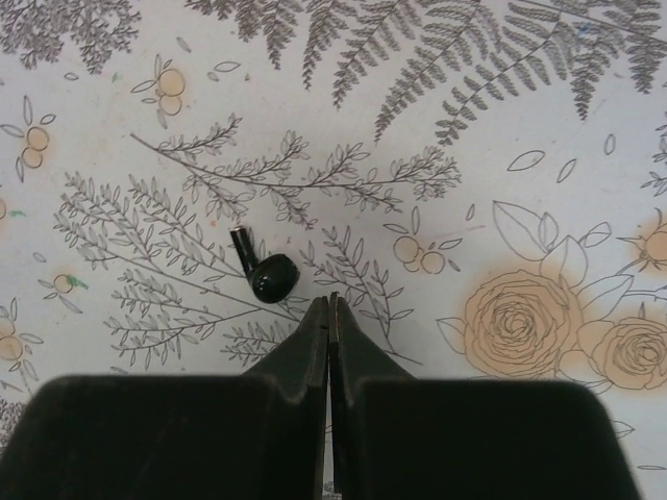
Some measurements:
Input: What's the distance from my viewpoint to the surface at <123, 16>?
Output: 148 mm
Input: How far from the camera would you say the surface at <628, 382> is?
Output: 143 mm
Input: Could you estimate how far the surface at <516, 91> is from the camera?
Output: 134 mm
